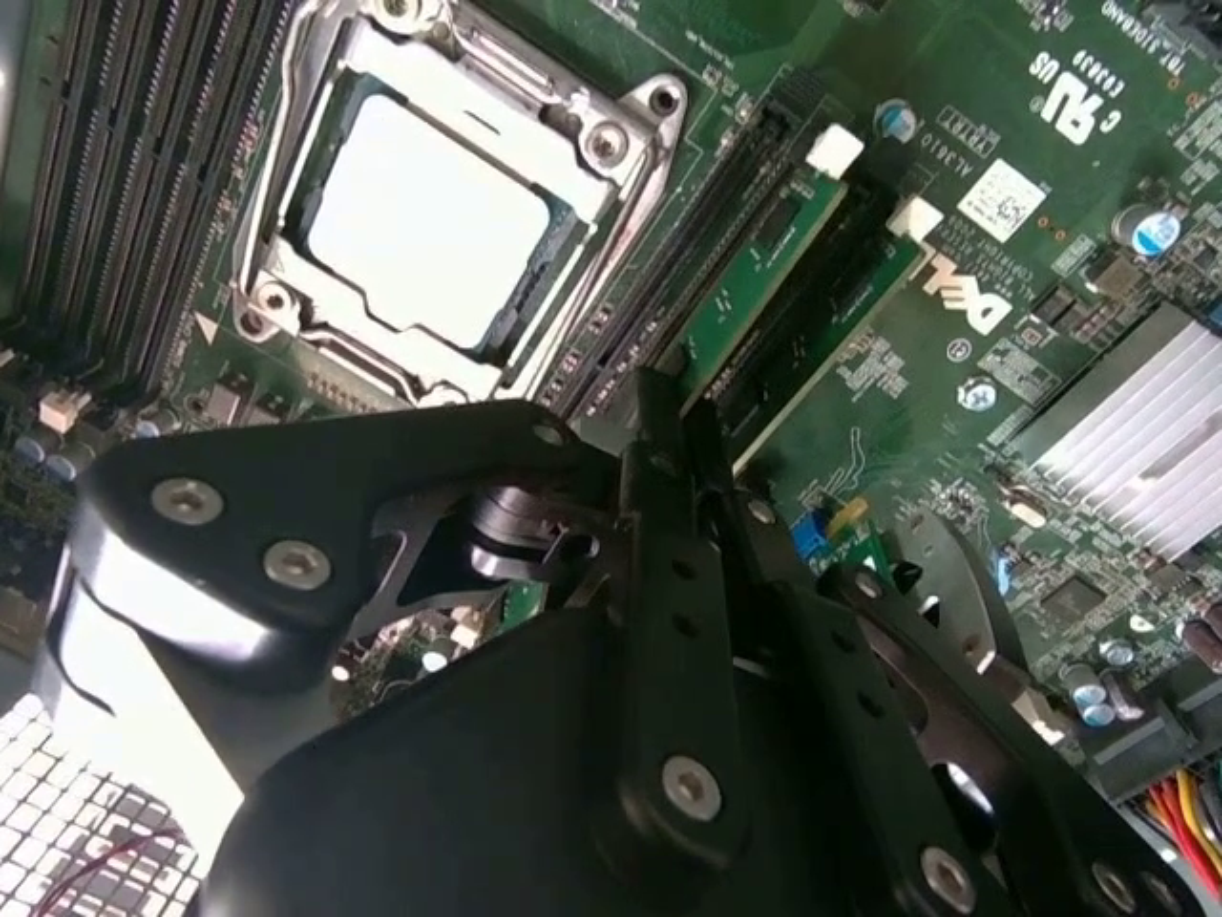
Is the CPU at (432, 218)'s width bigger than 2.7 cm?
yep
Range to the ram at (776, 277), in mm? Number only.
143
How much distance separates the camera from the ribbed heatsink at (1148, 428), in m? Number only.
0.158
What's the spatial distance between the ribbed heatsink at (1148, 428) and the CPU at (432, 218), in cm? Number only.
15.7
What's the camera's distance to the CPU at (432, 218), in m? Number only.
0.158
